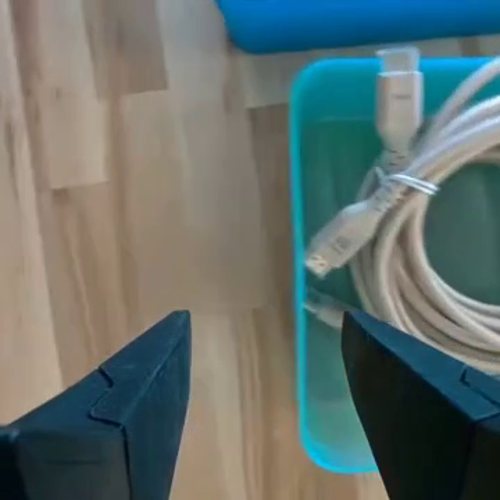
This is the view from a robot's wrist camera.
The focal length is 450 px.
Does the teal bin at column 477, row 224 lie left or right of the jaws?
Right.
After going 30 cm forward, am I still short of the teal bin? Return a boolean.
False
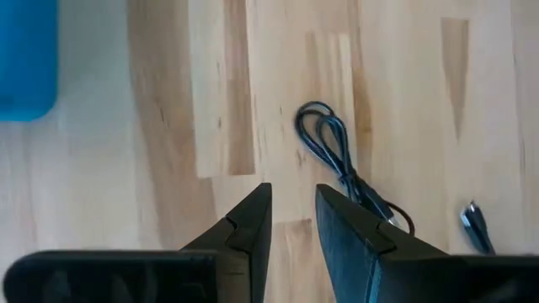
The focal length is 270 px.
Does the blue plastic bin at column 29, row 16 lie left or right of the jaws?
Left.
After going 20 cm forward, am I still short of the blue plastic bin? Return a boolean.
False
